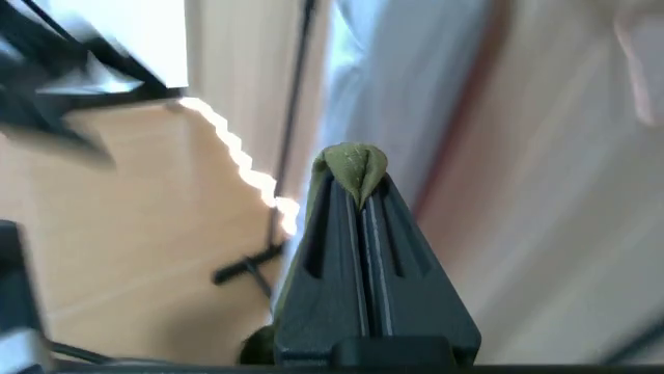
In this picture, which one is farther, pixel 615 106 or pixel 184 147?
pixel 184 147

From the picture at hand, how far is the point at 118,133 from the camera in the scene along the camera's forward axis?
1.487 m

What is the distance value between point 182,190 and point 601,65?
127.2 cm

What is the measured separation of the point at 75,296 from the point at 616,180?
4.162 feet

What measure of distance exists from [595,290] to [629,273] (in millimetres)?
62

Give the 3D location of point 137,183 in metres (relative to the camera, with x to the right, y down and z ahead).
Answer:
(-0.738, -0.017, 1.286)

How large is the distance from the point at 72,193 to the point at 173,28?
0.761 metres

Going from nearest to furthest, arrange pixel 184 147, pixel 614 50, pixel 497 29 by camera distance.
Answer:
1. pixel 614 50
2. pixel 497 29
3. pixel 184 147

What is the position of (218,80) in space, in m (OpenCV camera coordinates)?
(-0.429, -0.411, 1.292)

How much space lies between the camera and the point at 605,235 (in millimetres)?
541

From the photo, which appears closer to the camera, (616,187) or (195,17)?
(616,187)

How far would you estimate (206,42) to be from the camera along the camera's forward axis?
125.9 cm

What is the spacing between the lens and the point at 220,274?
1.036 metres

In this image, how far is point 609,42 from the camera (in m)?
0.474

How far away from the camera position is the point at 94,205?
1.177 meters

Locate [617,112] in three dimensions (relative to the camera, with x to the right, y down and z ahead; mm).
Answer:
(419, -109, 486)

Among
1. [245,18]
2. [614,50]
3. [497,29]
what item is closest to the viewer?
[614,50]

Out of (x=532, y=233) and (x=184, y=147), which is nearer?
(x=532, y=233)

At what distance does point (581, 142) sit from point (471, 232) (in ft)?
0.906

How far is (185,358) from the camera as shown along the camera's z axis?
862mm

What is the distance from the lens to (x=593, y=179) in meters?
0.530

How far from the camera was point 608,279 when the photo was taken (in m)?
0.556

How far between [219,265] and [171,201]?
0.357m
